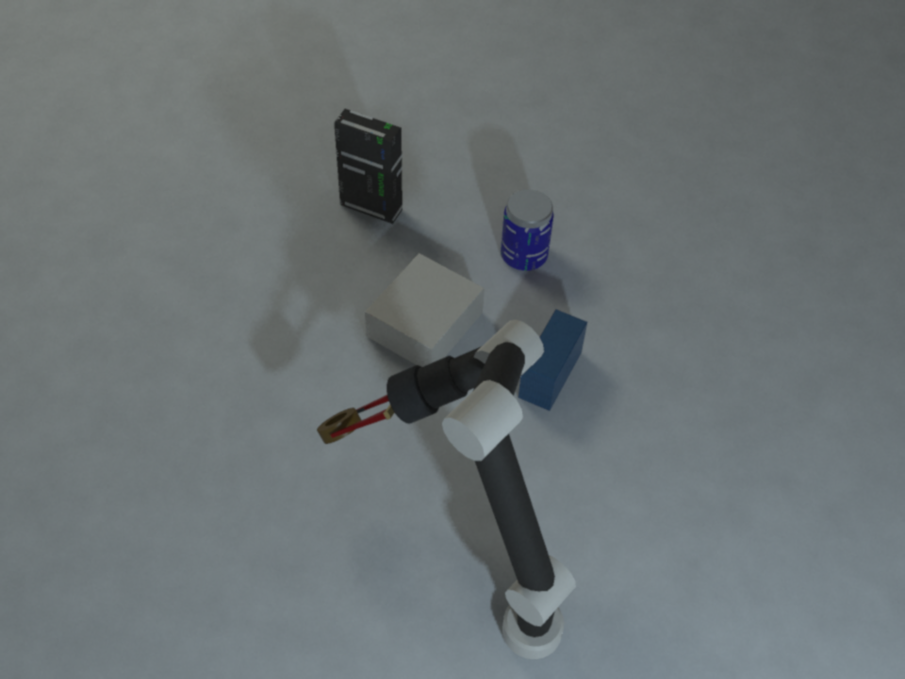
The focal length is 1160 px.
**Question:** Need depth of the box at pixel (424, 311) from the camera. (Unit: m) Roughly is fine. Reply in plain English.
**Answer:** Somewhere near 1.7 m.

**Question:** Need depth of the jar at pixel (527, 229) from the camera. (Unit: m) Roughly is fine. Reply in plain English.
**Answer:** Looks like 1.7 m.

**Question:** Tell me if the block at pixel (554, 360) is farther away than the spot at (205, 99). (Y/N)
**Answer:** N

